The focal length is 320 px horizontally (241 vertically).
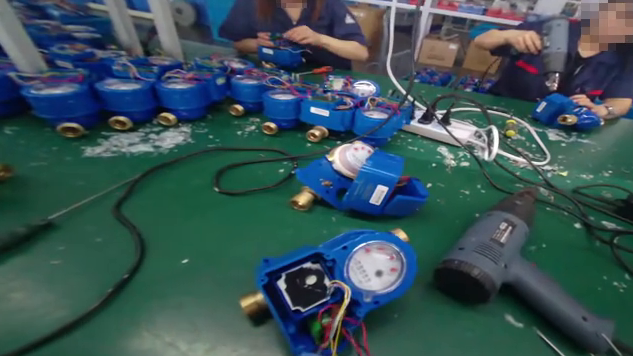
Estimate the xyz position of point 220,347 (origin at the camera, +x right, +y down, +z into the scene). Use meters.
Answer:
(-0.081, 0.206, 0.342)

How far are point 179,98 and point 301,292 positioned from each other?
0.570 meters

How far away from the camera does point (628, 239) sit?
0.354m

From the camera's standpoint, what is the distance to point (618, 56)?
2.717ft

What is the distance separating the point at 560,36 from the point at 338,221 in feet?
3.121

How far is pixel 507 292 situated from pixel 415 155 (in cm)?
38.7

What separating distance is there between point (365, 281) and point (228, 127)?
557 millimetres

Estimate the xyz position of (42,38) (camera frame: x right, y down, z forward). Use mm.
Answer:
(-656, -468, 940)

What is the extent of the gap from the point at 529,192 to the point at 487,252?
0.212m

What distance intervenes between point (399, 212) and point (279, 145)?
1.070 ft

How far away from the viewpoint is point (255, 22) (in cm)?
109.9

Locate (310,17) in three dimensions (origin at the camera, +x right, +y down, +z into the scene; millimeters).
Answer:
(-19, -740, 1080)

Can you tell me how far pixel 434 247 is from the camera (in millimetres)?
411

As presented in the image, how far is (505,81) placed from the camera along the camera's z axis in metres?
1.132

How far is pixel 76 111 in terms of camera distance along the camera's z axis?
0.672 metres

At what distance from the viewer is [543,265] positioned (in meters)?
0.393

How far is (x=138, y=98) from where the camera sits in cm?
68.4

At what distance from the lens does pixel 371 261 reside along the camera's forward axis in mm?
321
